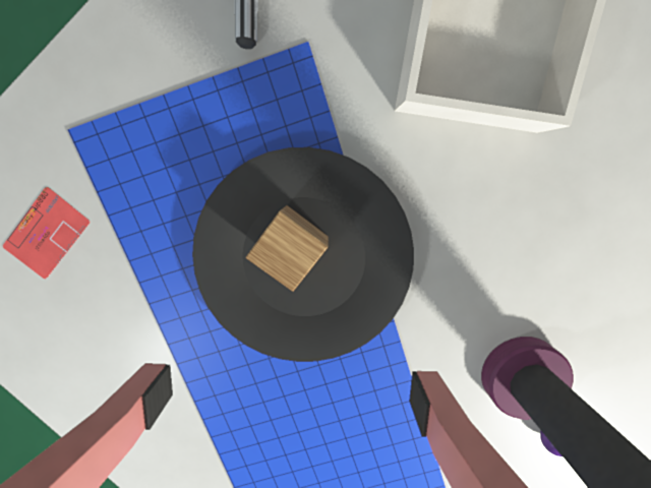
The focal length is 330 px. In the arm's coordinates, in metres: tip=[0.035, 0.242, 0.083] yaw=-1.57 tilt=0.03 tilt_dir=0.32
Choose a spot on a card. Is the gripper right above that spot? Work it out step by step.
Card: pixel (46, 233)
Going straight down, the gripper lands at: (312, 265)
Error right in the image ~ -0.280 m
Error up in the image ~ 0.008 m
Image right, in the arm's axes = (cos(yaw), sin(yaw)) = (cos(-1.57), sin(-1.57)) = (0.001, -1.000)
Image up, in the arm's axes = (-sin(yaw), cos(yaw)) = (1.000, 0.001)
Move = error right * image right + error up * image up = -0.280 * (0.001, -1.000) + 0.008 * (1.000, 0.001) = (0.008, 0.280) m
New position = tip + move = (0.035, 0.242) + (0.008, 0.280) = (0.043, 0.522) m
Distance to move = sqrt(0.008**2 + 0.280**2) = 0.280 m
Lined up (within 0.02 m)? 0.280 >= 0.02, so no
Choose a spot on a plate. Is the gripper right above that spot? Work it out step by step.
Plate: pixel (336, 283)
Going straight down, the gripper lands at: (312, 265)
Error right in the image ~ 0.023 m
Error up in the image ~ -0.033 m
Image right, in the arm's axes = (cos(yaw), sin(yaw)) = (cos(-1.57), sin(-1.57)) = (0.001, -1.000)
Image up, in the arm's axes = (-sin(yaw), cos(yaw)) = (1.000, 0.001)
Move = error right * image right + error up * image up = 0.023 * (0.001, -1.000) + (-0.033) * (1.000, 0.001) = (-0.033, -0.023) m
New position = tip + move = (0.035, 0.242) + (-0.033, -0.023) = (0.002, 0.219) m
Distance to move = sqrt((-0.033)**2 + (-0.023)**2) = 0.040 m
Lined up (within 0.02 m)? 0.040 >= 0.02, so no
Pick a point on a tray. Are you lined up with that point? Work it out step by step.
Tray: pixel (498, 61)
Going straight down, the gripper lands at: (312, 265)
Error right in the image ~ 0.165 m
Error up in the image ~ 0.186 m
Image right, in the arm's axes = (cos(yaw), sin(yaw)) = (cos(-1.57), sin(-1.57)) = (0.001, -1.000)
Image up, in the arm's axes = (-sin(yaw), cos(yaw)) = (1.000, 0.001)
Move = error right * image right + error up * image up = 0.165 * (0.001, -1.000) + 0.186 * (1.000, 0.001) = (0.186, -0.165) m
New position = tip + move = (0.035, 0.242) + (0.186, -0.165) = (0.221, 0.077) m
Distance to move = sqrt(0.186**2 + (-0.165)**2) = 0.249 m
Lined up (within 0.02 m)? 0.249 >= 0.02, so no
